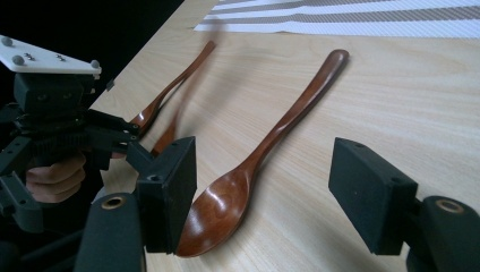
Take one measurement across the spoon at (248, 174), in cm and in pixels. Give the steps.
Real size ≈ 17.8 cm
Opposite edges: (180, 256), (348, 55)
Apparent size = √((348 − 180)² + (256 − 55)²) = 262 px
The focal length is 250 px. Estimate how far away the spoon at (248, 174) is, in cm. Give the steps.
Distance = focal length × real size ÷ apparent size = 250 × 17.8 ÷ 262 = 17.0 cm
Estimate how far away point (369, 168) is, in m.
0.07
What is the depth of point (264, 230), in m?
0.15
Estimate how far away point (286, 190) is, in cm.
15.4
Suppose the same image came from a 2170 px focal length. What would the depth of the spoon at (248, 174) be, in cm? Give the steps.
Distance = focal length × real size ÷ apparent size = 2170 × 17.8 ÷ 262 = 147.4 cm
